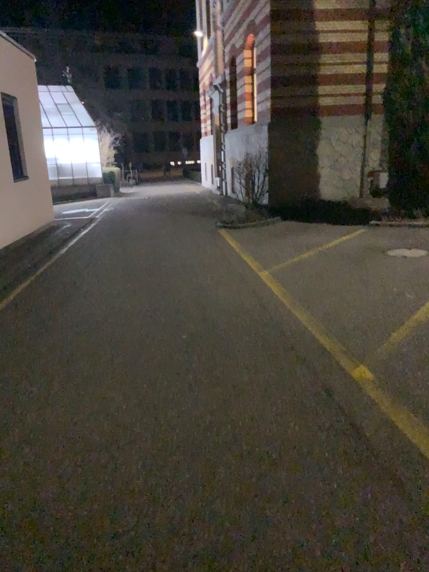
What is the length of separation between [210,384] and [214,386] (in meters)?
0.05

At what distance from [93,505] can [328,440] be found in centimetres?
126

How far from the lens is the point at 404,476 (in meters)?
2.28

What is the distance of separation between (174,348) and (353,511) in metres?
2.22

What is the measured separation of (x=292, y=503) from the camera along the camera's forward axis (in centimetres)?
215

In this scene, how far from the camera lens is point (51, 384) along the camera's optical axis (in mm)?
3471

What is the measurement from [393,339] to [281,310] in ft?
4.02

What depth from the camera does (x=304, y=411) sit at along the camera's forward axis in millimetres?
2910

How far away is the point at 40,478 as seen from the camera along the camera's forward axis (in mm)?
2420

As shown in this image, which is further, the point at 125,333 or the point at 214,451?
the point at 125,333

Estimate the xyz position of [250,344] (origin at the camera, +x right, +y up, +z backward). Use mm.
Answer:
(313, -549, -4027)

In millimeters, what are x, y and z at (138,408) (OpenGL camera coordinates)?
(-483, -832, -3045)

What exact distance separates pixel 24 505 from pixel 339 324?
3011 mm

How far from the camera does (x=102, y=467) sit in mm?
2473

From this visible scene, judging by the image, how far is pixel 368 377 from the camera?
3283mm

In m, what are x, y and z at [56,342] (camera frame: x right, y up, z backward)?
(-1.45, -0.57, -4.35)

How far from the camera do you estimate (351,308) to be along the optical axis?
468 centimetres

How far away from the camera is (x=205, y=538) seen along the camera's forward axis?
6.49ft

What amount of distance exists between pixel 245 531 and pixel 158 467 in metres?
0.63
